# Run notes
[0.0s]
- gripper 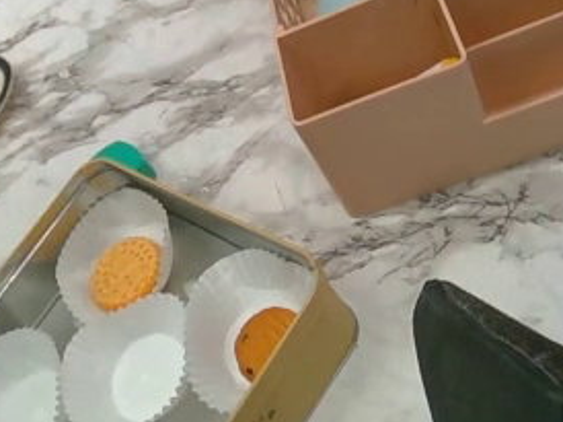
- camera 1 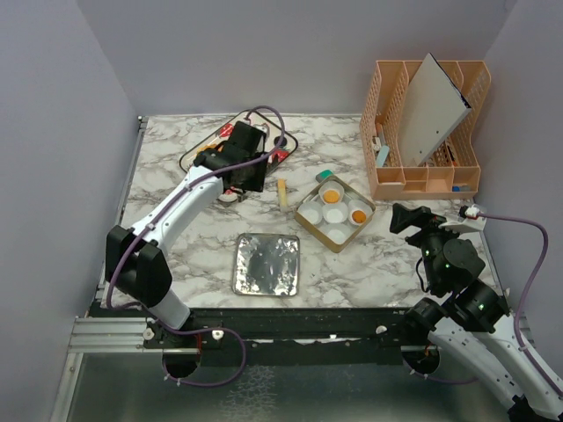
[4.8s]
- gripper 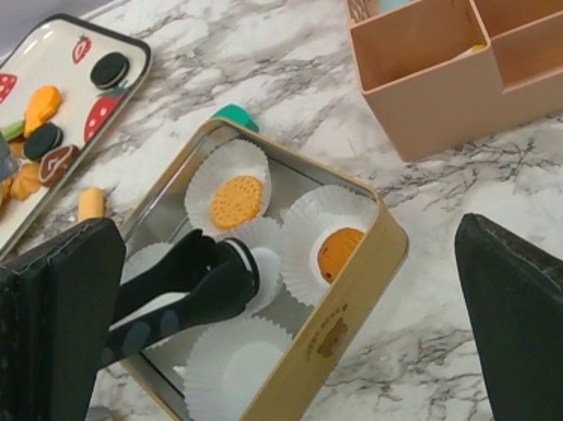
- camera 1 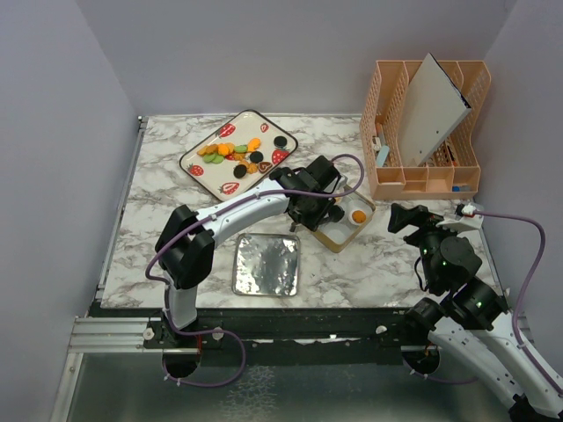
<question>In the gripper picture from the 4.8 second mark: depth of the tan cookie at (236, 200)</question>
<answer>46.3cm</answer>
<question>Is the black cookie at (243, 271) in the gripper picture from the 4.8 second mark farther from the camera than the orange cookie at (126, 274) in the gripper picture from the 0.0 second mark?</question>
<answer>no</answer>
